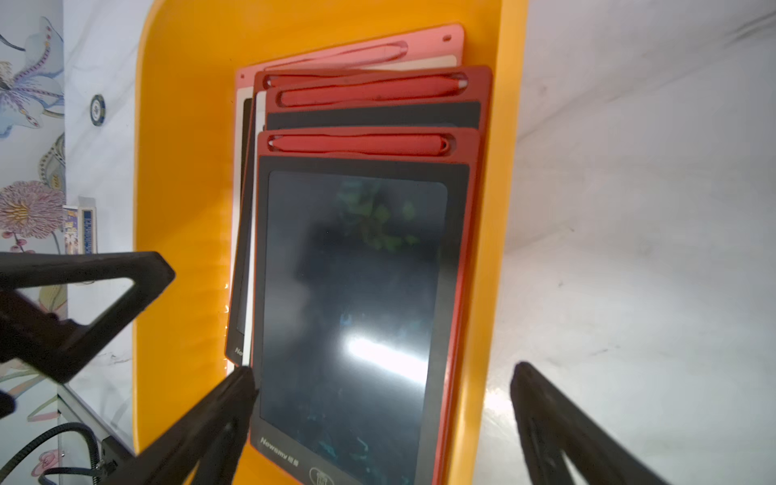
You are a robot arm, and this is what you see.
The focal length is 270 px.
fingertip-to-red stylus at (x=429, y=86) distance (cm)	12.3
